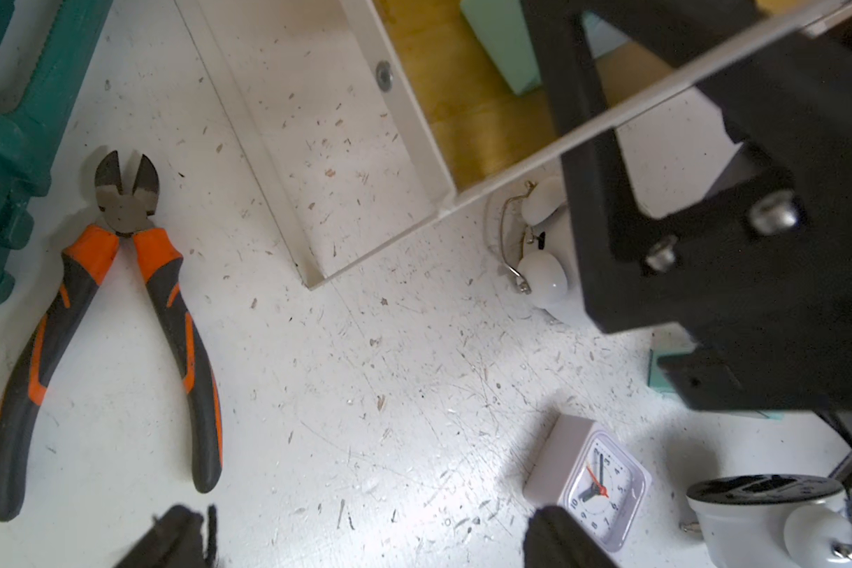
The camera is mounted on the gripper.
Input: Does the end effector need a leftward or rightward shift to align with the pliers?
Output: left
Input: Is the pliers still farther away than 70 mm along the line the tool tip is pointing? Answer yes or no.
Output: yes
